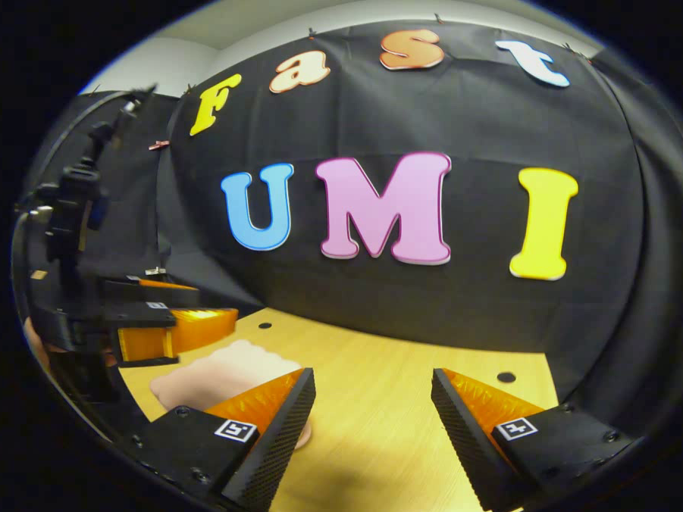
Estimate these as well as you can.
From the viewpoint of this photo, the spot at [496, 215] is 48.2 cm away.
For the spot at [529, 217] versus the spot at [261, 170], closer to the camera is the spot at [529, 217].
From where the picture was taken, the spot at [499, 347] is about 56.9 cm away.
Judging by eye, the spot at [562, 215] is 39.8 cm from the camera.
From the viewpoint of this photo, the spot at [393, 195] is 57.7 cm away.
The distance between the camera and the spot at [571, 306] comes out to 43.0 cm.
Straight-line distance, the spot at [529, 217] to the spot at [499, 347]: 44.5 cm.
